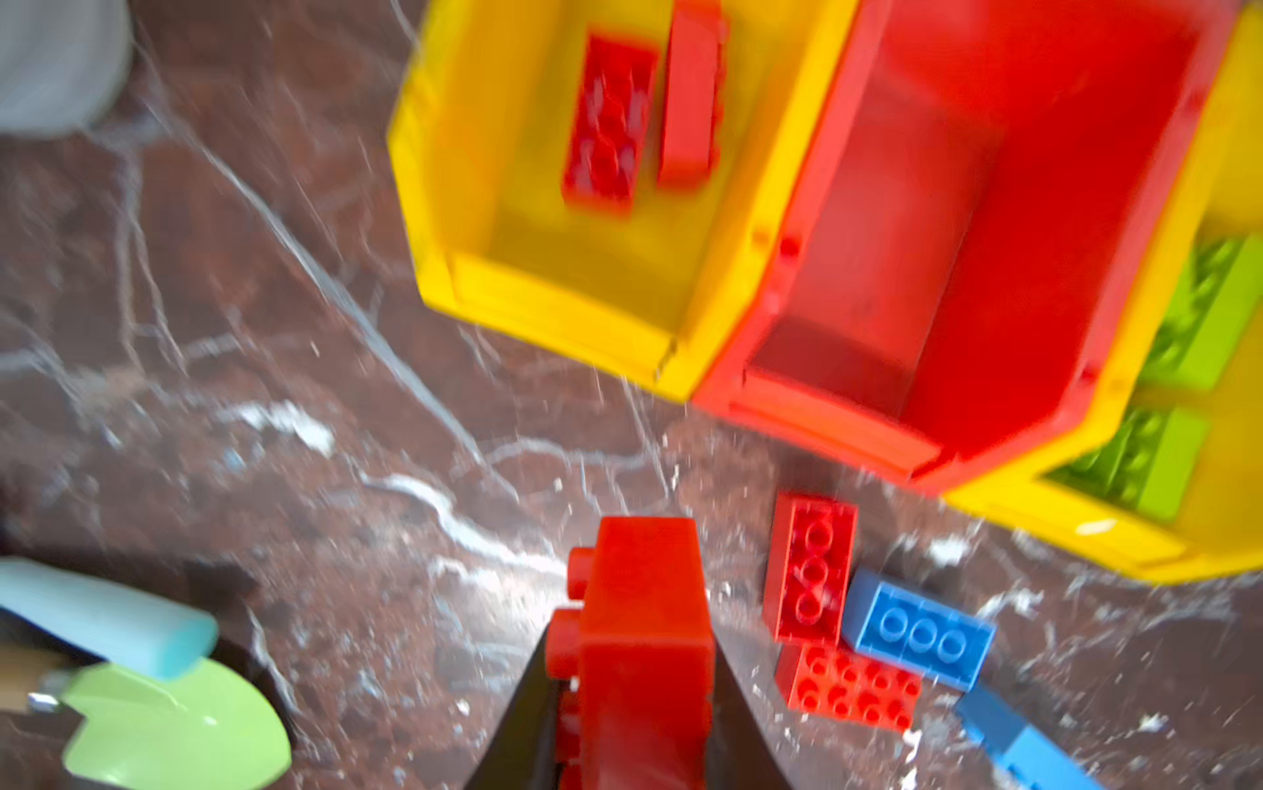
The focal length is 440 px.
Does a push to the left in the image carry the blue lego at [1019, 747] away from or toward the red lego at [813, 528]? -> Toward
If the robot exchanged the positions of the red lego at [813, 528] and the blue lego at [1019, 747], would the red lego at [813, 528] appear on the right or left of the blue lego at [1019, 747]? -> Right
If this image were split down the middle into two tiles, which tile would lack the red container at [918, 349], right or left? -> Left
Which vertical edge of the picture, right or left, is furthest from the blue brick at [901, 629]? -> Left
